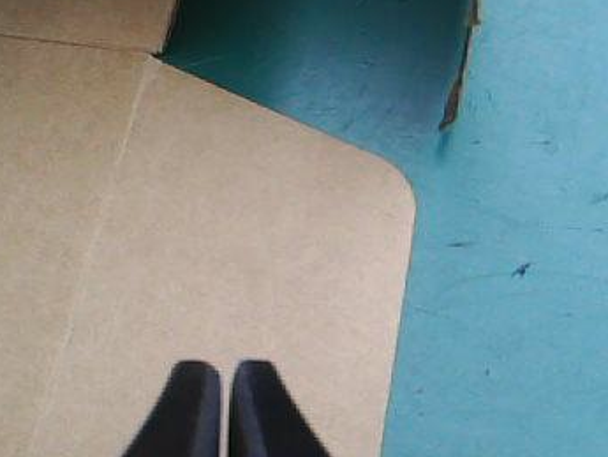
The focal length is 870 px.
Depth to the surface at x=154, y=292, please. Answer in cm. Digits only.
26.3
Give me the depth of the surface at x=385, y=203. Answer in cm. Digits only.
26.9
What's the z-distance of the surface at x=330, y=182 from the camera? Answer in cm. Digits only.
27.3
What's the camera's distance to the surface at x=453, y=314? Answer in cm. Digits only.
25.7
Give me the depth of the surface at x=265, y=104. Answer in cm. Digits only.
28.4
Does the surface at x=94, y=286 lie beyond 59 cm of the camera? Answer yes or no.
No
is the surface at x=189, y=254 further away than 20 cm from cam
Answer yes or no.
Yes
